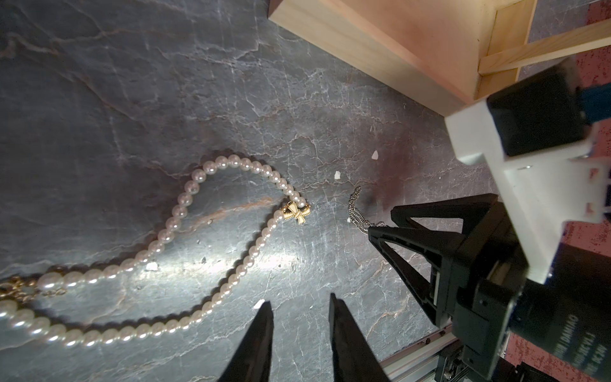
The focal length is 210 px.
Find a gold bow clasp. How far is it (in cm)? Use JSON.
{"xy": [291, 211], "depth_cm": 16.2}
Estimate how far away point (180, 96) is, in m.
0.12
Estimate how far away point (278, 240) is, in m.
0.17
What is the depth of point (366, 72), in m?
0.18
